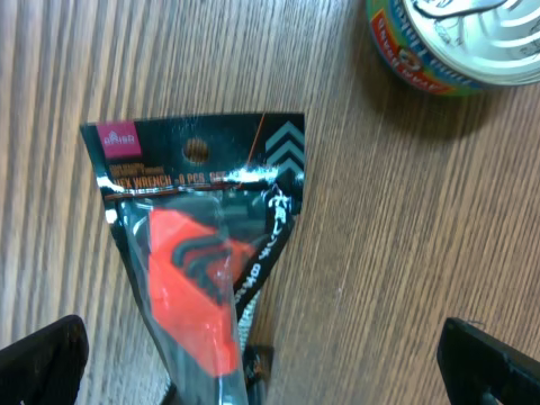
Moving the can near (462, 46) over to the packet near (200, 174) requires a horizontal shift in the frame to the left.
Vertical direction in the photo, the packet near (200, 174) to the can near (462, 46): up.
